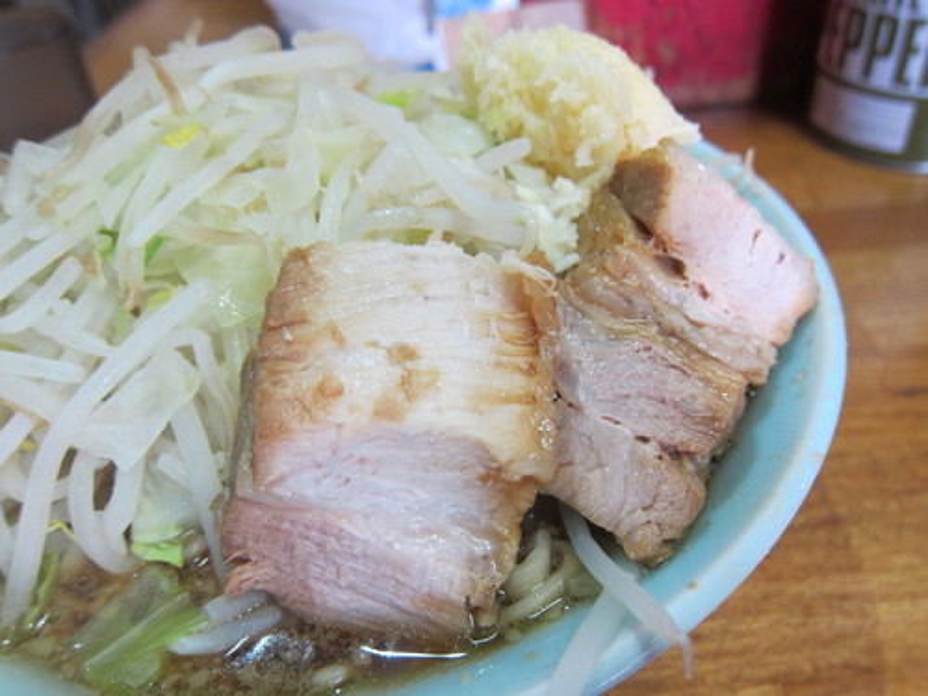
Prompt: What's the as-the-crow-flies distance from the chashu pork slice at pixel (394,438) to the cabbage piece at pixel (162,518)?
Response: That's roughly 6.2 centimeters.

Prompt: Where along the depth axis is the chashu pork slice at pixel (394,438), counting from the camera?
Response: It's roughly 19.4 centimeters from the lens.

Prompt: Checking: how far is the chopped garlic mound at pixel (567,99) from my camera right now?
Response: Somewhere near 24.9 centimeters.

Prompt: What distance is there between the chopped garlic mound at pixel (567,99) and the surface at (758,318)?
Response: Straight line: 6.7 centimeters.

Prompt: What distance is the cabbage piece at pixel (162,518) from the camera at?
Response: Depth: 22.5 centimeters.

Prompt: Distance between the surface at (193,329) and the surface at (54,320) please
Response: It comes to 3.0 centimeters.

Prompt: depth from camera for the surface at (193,329)
Response: Maybe 22.7 centimeters.

Prompt: Give me the range from the camera to the surface at (54,320).
Response: 22.8 centimeters, roughly.

